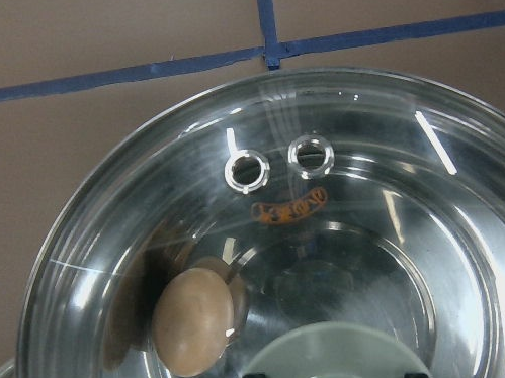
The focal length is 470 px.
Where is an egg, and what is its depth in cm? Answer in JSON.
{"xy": [192, 320], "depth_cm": 23.9}
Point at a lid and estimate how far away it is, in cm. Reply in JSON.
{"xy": [374, 199], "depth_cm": 24.4}
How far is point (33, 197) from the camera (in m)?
0.312
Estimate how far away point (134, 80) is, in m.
0.307
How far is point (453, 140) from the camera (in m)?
0.195
